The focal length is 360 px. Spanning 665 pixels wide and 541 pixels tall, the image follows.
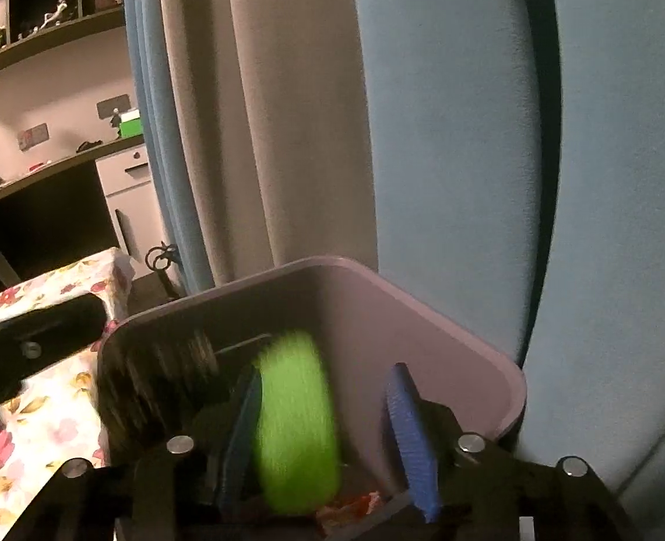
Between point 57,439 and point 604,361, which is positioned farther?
point 57,439

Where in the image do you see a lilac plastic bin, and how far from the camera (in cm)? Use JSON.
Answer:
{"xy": [441, 328], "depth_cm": 24.7}

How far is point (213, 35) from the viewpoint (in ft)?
1.032

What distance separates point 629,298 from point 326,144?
0.827 feet

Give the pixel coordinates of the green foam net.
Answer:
[296, 421]

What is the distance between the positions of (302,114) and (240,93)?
0.330ft

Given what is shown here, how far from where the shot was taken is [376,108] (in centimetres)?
22.7

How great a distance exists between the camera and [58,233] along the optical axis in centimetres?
122.8

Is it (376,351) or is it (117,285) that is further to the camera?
(117,285)

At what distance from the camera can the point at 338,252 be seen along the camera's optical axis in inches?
13.69

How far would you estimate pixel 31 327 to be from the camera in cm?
8.1

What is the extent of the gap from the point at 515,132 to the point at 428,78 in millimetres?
60

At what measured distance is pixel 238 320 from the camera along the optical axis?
329 millimetres

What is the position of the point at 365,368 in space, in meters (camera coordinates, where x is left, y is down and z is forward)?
(-0.033, 0.097, 0.350)

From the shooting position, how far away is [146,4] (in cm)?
35.5

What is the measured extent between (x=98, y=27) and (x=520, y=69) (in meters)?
1.918

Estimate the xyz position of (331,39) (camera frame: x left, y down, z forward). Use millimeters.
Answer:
(-1, -185, 247)

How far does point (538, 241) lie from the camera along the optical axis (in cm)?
17.4
